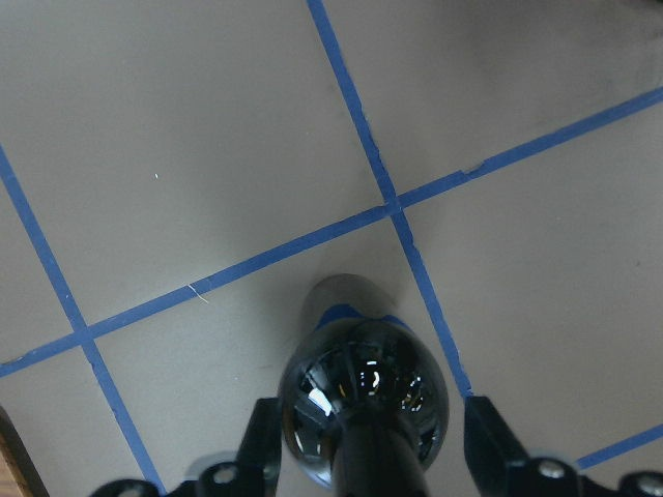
- 76cm: is the point at (437, 226) farther than that from the camera? Answer yes or no.
- no
- 30cm: is the point at (375, 470) farther than that from the camera? Answer yes or no.
- no
- 60cm: is the point at (523, 343) farther than that from the camera? Answer yes or no.
- no
- 20cm: is the point at (613, 260) farther than that from the camera? Answer yes or no.
- yes
